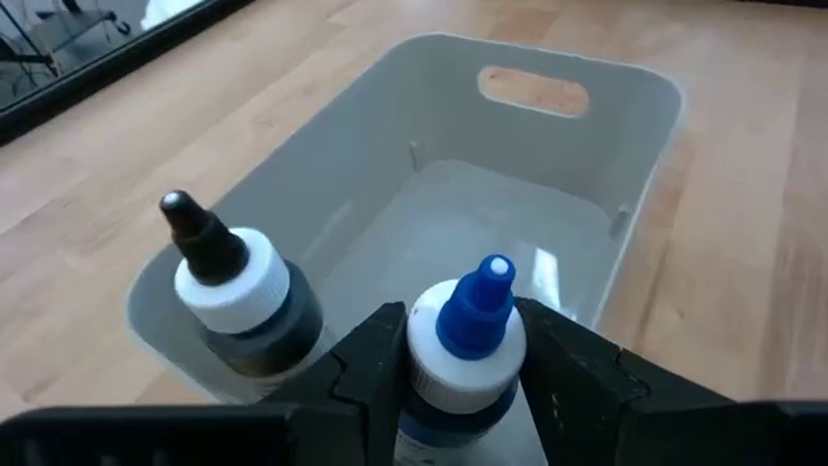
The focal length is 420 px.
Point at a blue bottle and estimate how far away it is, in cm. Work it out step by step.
Location: (468, 339)
Edges: (412, 356), (519, 367)
Apparent size = √((519 − 412)² + (367 − 356)²) = 108 px
Physical size ≈ 2.2 cm
Depth = focal length × physical size / apparent size = 420 × 2.2 / 108 = 8.6 cm
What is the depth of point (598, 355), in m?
0.073
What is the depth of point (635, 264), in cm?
20.0
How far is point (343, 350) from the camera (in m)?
0.076
